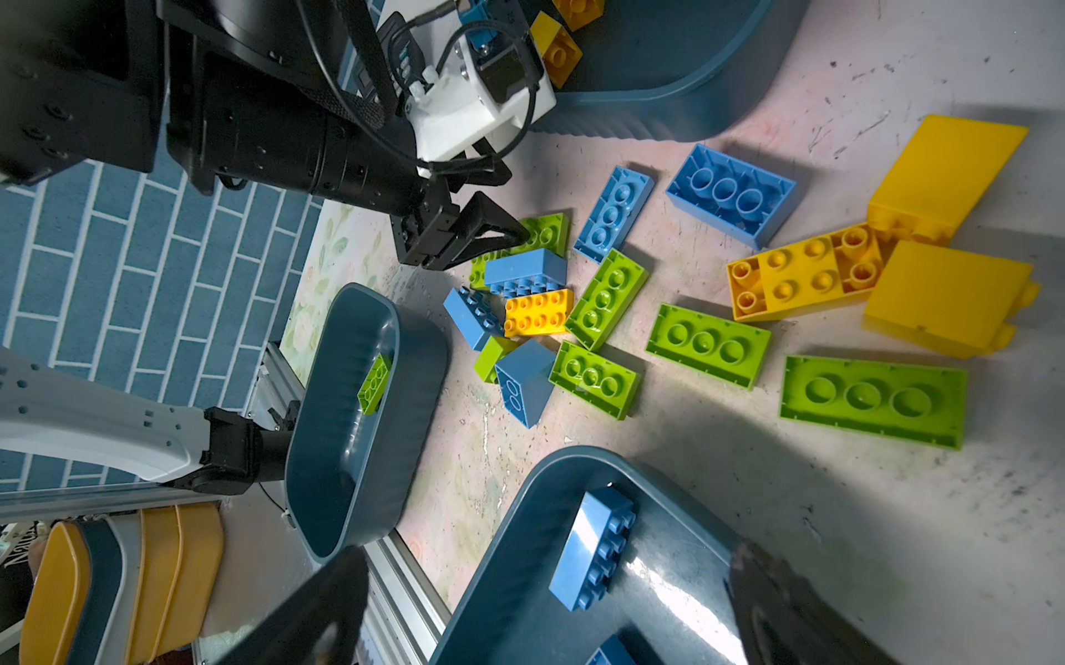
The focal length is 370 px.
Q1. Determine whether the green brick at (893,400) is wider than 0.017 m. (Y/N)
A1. Y

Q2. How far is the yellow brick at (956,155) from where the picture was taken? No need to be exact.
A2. 0.15 m

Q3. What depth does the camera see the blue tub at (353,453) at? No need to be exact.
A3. 0.47 m

